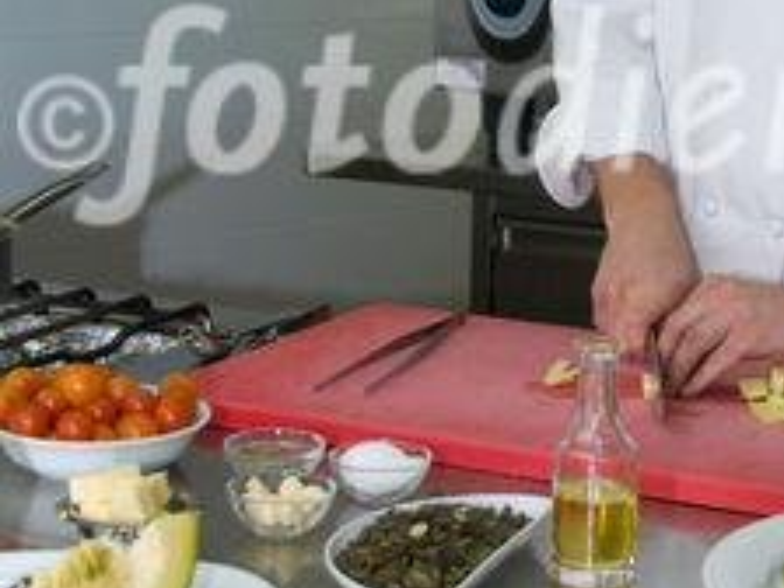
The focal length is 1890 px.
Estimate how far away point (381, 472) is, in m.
1.469
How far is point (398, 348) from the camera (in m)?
1.845
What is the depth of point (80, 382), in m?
1.535
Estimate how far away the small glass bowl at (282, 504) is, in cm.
138.7
